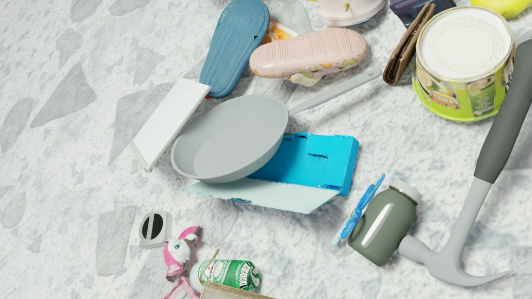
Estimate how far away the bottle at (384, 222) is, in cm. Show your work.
Edges: (410, 186), (363, 256)
True span ≈ 11.1 cm
Span in the image = √((410 - 363)² + (256 - 186)²) = 84 px
Focal length ≈ 500 px
Depth = focal length × true span / span in the image = 500 × 11.1 / 84 = 66.1 cm
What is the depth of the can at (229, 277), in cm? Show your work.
Edges: (189, 276), (260, 274)
True span ≈ 10.6 cm
Span in the image = √((260 - 189)² + (276 - 274)²) = 71 px
Depth = focal length × true span / span in the image = 500 × 10.6 / 71 = 74.6 cm
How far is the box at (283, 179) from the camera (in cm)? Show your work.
Edges: (188, 185), (347, 194)
True span ≈ 24.9 cm
Span in the image = √((347 - 188)² + (194 - 185)²) = 159 px
Depth = focal length × true span / span in the image = 500 × 24.9 / 159 = 78.3 cm
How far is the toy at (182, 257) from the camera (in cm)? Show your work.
Edges: (189, 227), (169, 281)
True span ≈ 9.6 cm
Span in the image = √((189 - 169)² + (281 - 227)²) = 58 px
Depth = focal length × true span / span in the image = 500 × 9.6 / 58 = 82.8 cm
